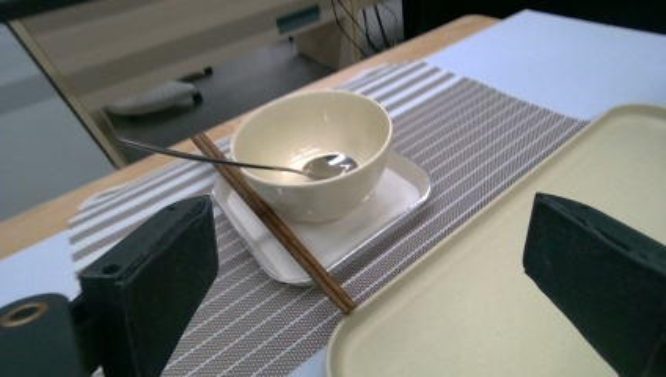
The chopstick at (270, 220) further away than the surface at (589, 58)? Nope
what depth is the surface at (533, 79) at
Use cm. The camera sees the surface at (533, 79) at a depth of 39.9 cm.
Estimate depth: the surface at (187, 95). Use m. Relative to the camera, the surface at (187, 95) sits at a depth of 1.690 m.
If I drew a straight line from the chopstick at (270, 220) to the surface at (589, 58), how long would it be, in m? The chopstick at (270, 220) and the surface at (589, 58) are 0.440 m apart.
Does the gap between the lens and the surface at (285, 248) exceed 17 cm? Yep
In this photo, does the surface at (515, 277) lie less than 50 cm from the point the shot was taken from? Yep
